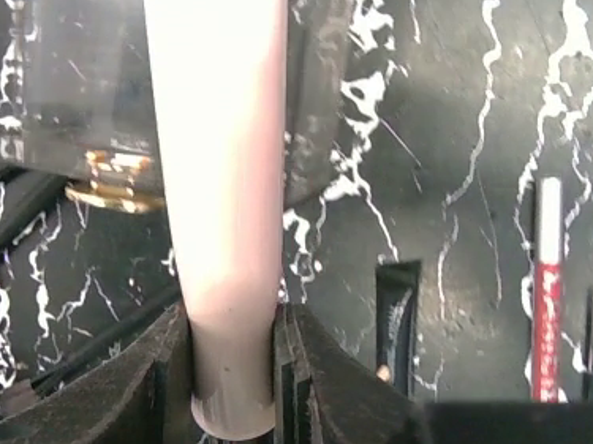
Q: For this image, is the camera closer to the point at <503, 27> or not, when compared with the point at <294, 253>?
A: yes
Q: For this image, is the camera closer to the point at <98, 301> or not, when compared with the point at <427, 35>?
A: no
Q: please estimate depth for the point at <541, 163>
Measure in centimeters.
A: The point at <541, 163> lies at roughly 30.4 centimeters from the camera.
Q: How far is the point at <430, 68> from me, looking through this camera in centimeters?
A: The point at <430, 68> appears at a camera distance of 31.2 centimeters.
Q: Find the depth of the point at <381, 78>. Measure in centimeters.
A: The point at <381, 78> appears at a camera distance of 32.0 centimeters.
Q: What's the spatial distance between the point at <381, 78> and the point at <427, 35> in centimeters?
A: The distance from the point at <381, 78> to the point at <427, 35> is 3.0 centimeters.
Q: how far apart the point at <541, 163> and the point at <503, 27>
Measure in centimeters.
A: A string stretched from the point at <541, 163> to the point at <503, 27> would measure 6.7 centimeters.
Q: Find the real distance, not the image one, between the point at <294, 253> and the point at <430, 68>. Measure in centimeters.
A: As the crow flies, the point at <294, 253> to the point at <430, 68> is 12.0 centimeters.
